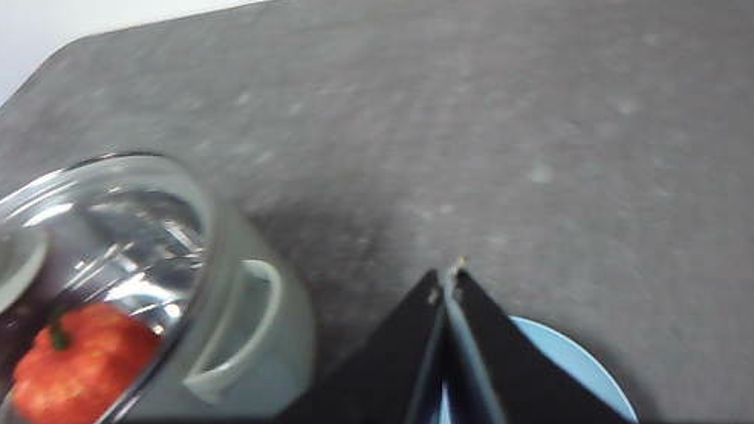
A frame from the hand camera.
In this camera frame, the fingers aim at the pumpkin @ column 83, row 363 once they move down.
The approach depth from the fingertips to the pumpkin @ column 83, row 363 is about twenty centimetres.
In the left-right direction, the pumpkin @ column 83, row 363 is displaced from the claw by twenty centimetres to the left.
